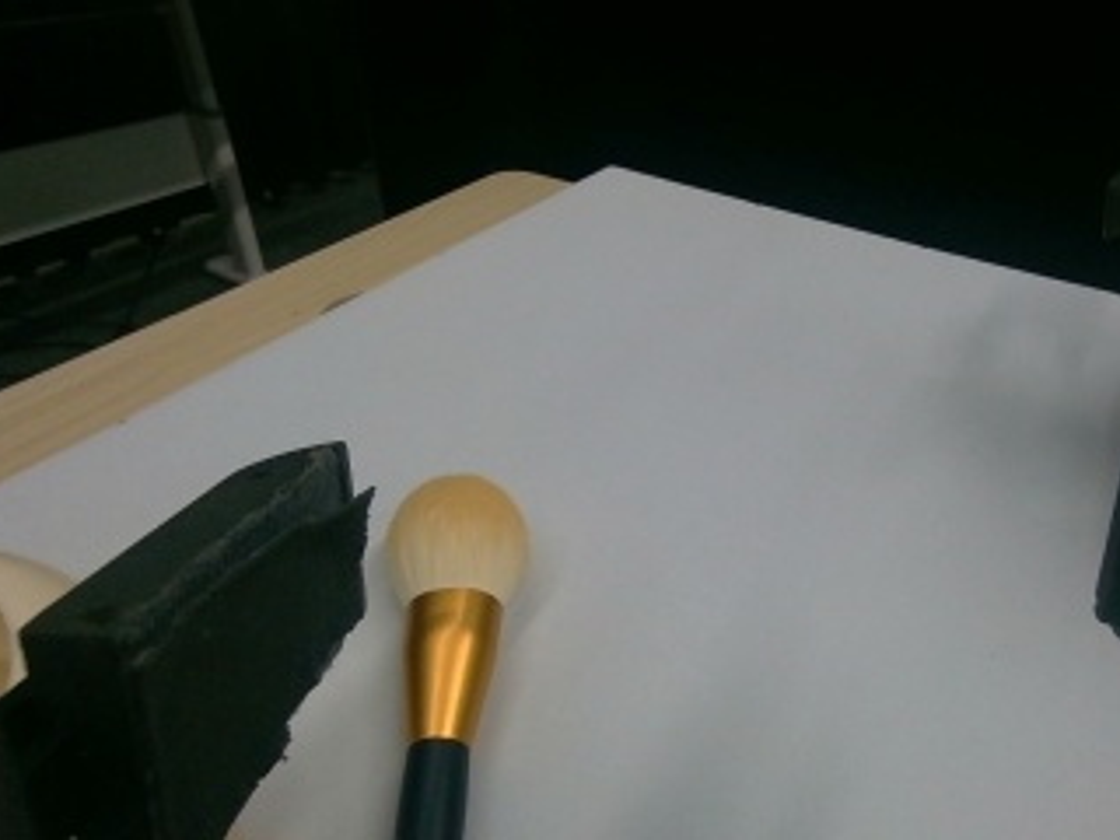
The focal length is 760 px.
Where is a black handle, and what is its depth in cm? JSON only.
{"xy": [435, 761], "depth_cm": 19.9}
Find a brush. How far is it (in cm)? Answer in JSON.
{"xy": [456, 530], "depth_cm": 24.4}
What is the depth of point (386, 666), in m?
0.241
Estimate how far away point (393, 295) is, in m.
0.424
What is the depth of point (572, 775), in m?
0.217
